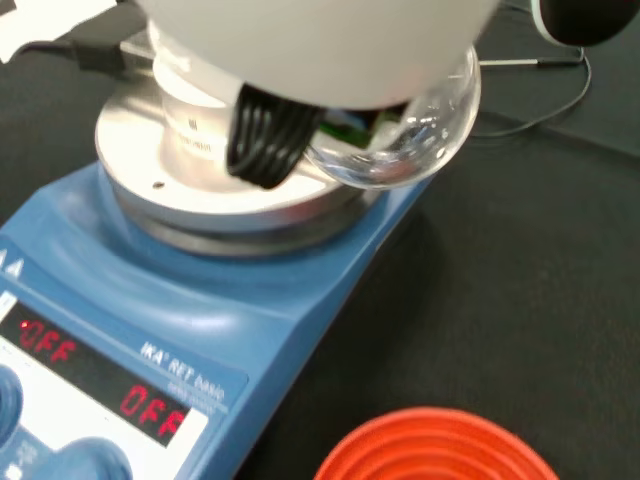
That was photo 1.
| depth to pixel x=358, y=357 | 12.1 inches. |
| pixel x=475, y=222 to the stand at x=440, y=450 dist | 6.8 inches. |
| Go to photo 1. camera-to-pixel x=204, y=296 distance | 10.2 inches. |
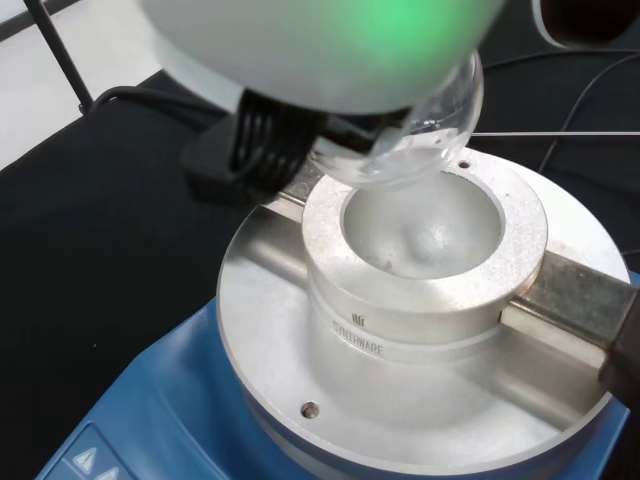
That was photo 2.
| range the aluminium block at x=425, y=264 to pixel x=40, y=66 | 79.6 inches. |
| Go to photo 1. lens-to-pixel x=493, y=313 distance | 12.7 inches. |
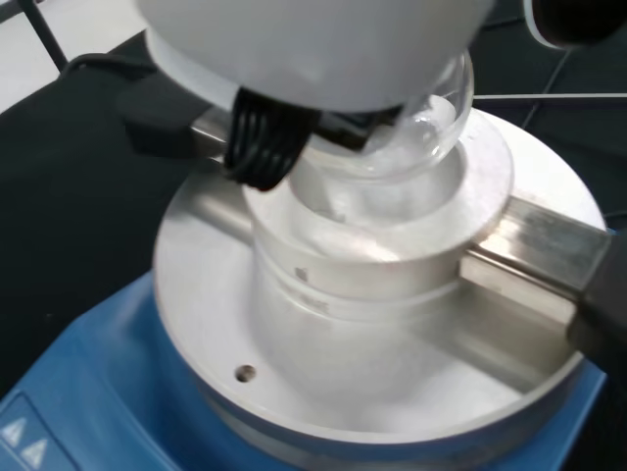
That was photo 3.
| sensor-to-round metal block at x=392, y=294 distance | 6.3 inches. |
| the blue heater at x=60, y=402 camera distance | 7.8 inches. |
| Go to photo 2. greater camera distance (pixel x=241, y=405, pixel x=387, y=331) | Pixel x=241, y=405. |
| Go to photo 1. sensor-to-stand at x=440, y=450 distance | 9.2 inches. |
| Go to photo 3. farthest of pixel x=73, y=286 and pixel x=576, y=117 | Pixel x=576, y=117. |
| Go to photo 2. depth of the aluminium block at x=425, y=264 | 8.3 inches. |
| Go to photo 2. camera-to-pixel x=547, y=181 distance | 9.5 inches. |
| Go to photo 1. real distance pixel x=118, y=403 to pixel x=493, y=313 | 7.5 inches. |
